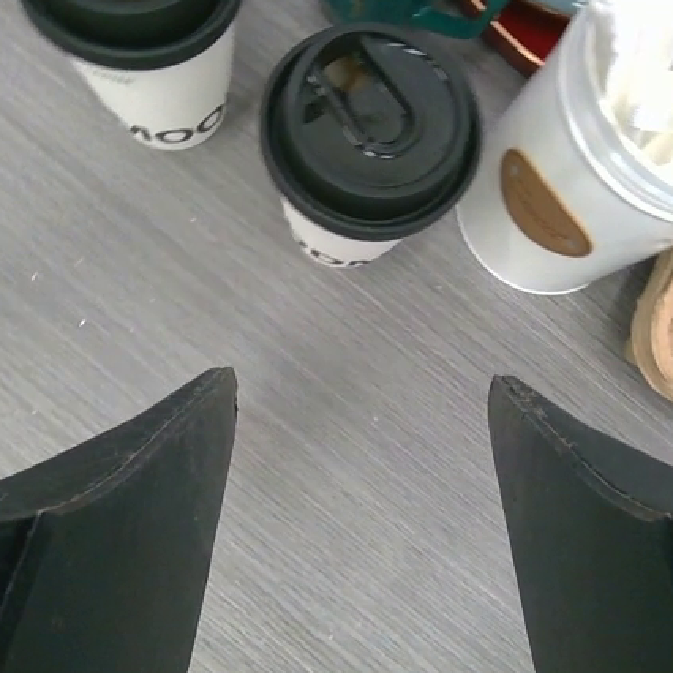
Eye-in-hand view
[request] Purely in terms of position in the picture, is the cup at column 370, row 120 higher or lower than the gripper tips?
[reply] Higher.
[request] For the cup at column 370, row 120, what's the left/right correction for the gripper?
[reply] Right 2 millimetres.
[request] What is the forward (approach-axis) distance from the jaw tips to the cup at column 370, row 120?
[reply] Around 123 millimetres.
